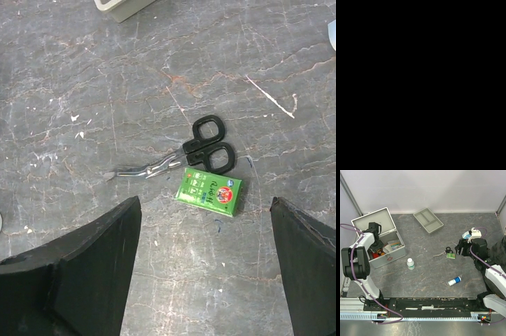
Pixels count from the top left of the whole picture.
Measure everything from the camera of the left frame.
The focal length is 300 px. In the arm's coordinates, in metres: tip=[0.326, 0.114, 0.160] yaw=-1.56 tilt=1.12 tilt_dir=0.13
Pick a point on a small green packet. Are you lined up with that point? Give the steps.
Small green packet: at (209, 191)
Spot straight below the gripper: (246, 218)
Gap right in the image ~ -0.032 m
Gap up in the image ~ 0.024 m
Image right, in the arm's axes = (cos(yaw), sin(yaw)) = (cos(-1.56), sin(-1.56)) = (0.011, -1.000)
Image up, in the arm's axes = (-sin(yaw), cos(yaw)) = (1.000, 0.011)
Move = gap right * image right + gap up * image up = -0.032 * (0.011, -1.000) + 0.024 * (1.000, 0.011) = (0.024, 0.032) m
Target = tip + move = (0.326, 0.114) + (0.024, 0.032) = (0.350, 0.146) m
Distance to move = sqrt(0.024**2 + 0.032**2) = 0.040 m
Lined up (within 0.02 m)? 0.040 >= 0.02, so no
